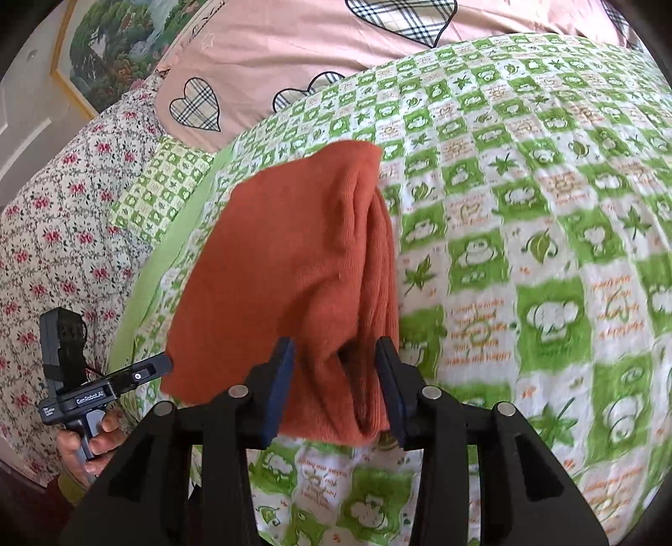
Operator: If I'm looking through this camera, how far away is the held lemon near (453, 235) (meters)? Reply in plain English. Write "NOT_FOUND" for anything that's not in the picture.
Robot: NOT_FOUND
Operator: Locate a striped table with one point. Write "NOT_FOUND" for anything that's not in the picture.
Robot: NOT_FOUND
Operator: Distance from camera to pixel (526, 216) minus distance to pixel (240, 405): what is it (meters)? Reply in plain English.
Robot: by 0.057 meters
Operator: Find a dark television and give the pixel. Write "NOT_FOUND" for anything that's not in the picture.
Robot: NOT_FOUND
